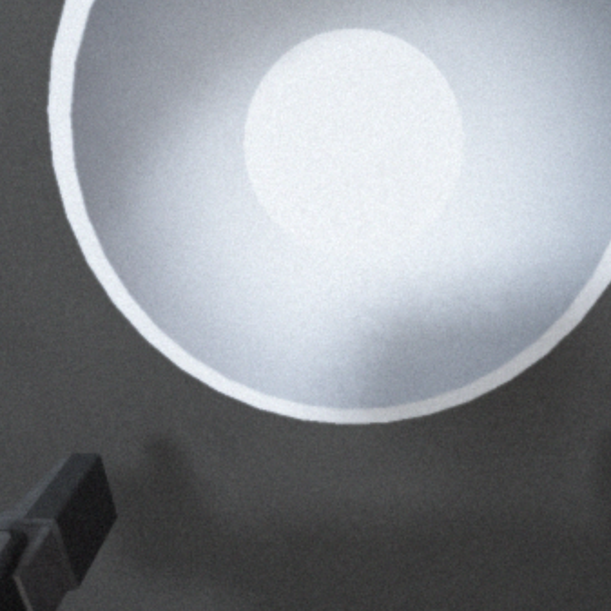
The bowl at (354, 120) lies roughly 7.5cm from the fingertips.
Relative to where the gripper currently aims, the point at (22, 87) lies 7.1cm left and 7.7cm up.
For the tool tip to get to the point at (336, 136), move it 0.7cm left, 6.8cm up and 2.3cm forward.
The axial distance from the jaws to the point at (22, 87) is 2.7cm.
